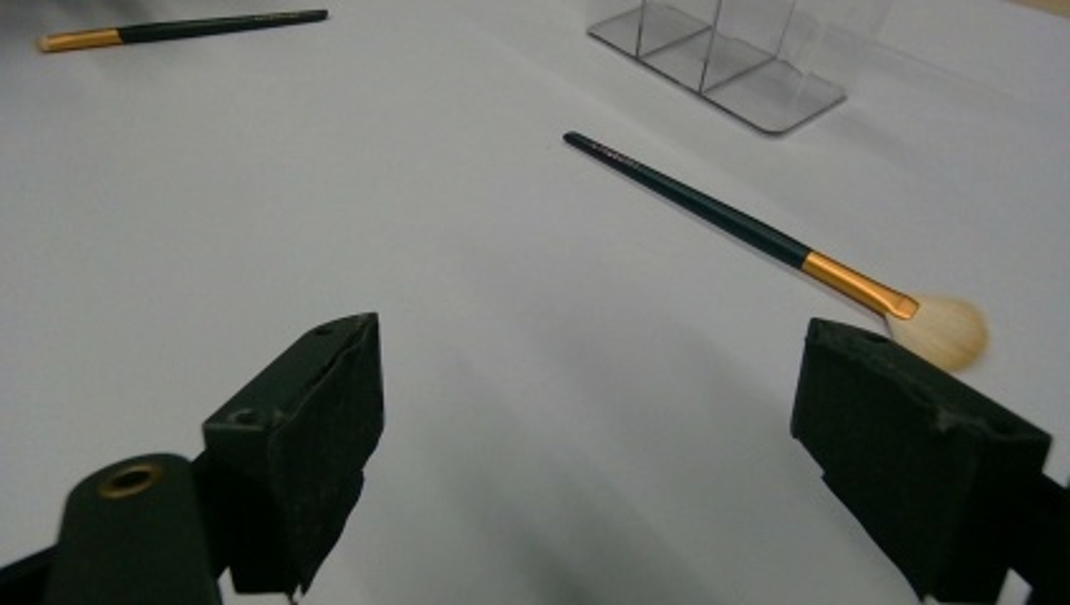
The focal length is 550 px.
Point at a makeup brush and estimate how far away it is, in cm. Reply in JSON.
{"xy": [934, 321], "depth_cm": 17.0}
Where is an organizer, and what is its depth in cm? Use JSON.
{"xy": [763, 56], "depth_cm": 25.7}
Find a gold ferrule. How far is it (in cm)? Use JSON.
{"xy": [887, 301], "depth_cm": 17.3}
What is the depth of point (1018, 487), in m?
0.06
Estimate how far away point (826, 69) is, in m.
0.23
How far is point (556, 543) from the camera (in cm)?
13.5
